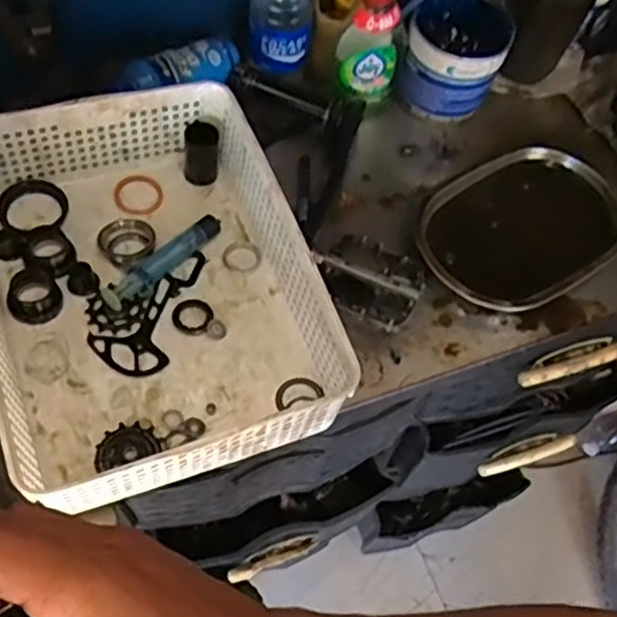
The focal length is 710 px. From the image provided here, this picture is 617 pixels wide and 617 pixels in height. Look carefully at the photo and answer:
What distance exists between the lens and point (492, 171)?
69.6 cm

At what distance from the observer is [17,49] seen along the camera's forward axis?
65.6 centimetres

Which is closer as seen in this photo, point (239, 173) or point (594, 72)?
point (239, 173)

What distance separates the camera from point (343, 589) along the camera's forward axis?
4.225ft

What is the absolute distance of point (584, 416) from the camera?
3.019 feet

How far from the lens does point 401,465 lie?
3.300 feet

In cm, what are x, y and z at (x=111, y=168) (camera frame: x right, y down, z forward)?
(-18.4, -13.0, 66.1)

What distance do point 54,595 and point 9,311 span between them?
0.396 m

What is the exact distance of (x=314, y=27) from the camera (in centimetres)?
71.3

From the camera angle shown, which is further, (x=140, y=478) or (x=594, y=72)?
(x=594, y=72)

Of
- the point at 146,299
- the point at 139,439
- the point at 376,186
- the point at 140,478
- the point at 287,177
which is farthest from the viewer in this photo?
the point at 376,186

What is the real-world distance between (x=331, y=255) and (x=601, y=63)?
42.3 centimetres

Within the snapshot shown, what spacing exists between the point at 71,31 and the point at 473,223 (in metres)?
0.433

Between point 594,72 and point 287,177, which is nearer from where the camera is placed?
point 287,177

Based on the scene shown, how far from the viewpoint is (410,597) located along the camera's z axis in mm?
1306

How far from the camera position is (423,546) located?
136.6cm

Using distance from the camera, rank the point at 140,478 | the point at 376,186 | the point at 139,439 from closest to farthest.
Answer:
the point at 140,478
the point at 139,439
the point at 376,186

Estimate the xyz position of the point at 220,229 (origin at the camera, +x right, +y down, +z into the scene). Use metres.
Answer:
(-0.080, -0.071, 0.644)

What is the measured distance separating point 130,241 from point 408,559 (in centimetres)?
96.7

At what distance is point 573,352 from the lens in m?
0.764

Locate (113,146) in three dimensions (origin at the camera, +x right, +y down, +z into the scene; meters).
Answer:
(-0.178, -0.147, 0.646)

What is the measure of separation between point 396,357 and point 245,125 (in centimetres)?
24.1

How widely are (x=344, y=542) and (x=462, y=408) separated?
0.602 m
